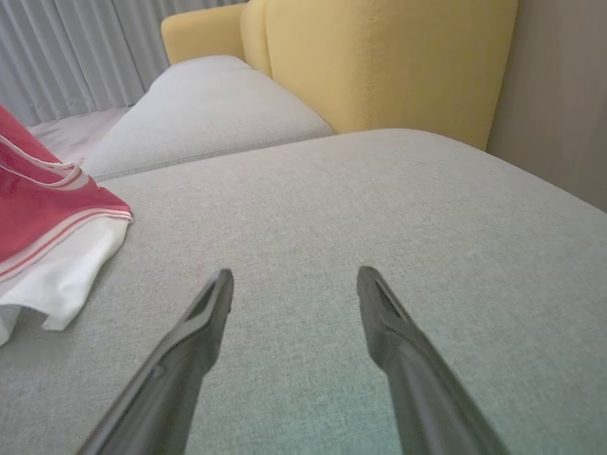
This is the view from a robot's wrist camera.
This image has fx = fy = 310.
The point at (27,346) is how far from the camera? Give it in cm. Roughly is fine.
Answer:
It's 18cm away.
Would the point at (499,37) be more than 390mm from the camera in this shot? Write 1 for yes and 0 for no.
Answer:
1
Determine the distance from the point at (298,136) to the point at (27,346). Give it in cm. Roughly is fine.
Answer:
The distance is about 56cm.
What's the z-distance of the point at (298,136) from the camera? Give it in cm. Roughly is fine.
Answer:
The point at (298,136) sits about 65cm away.
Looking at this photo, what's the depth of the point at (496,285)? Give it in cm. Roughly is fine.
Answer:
Approximately 21cm.
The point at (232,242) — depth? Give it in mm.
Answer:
I'd say 258mm.
